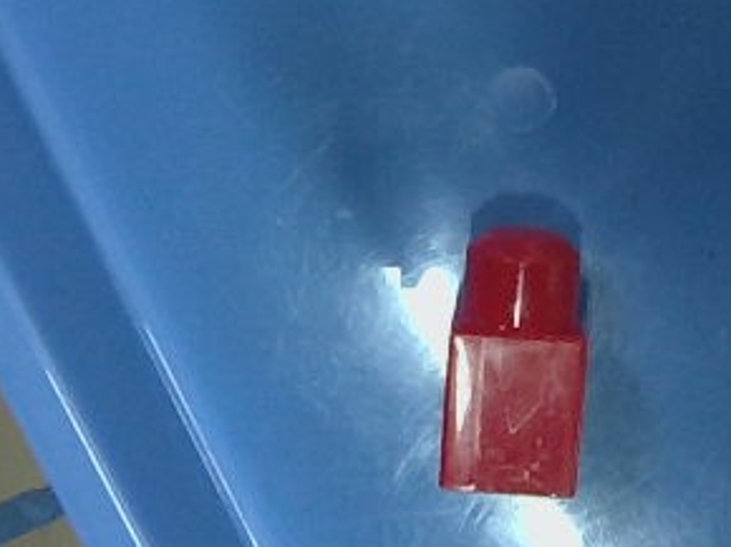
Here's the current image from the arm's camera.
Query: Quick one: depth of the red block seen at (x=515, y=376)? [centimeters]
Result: 25.6 cm.
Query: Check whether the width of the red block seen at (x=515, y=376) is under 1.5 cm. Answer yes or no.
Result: No.
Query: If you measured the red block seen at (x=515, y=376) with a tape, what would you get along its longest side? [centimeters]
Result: 5.9 cm.
